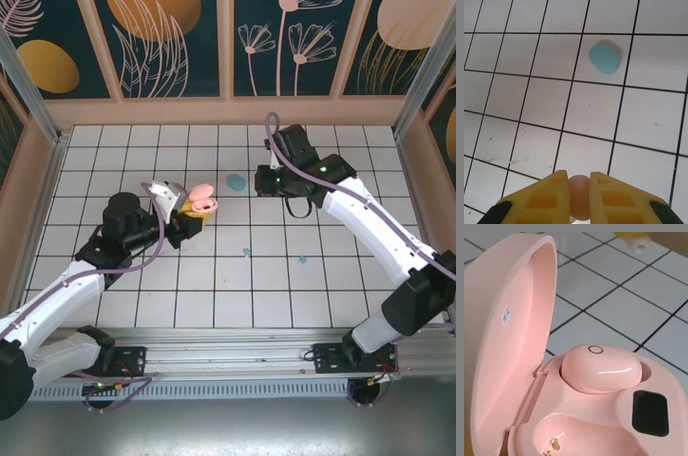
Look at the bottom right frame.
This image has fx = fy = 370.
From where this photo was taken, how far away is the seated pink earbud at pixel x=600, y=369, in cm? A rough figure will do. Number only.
9
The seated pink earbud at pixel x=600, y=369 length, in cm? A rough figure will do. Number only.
2
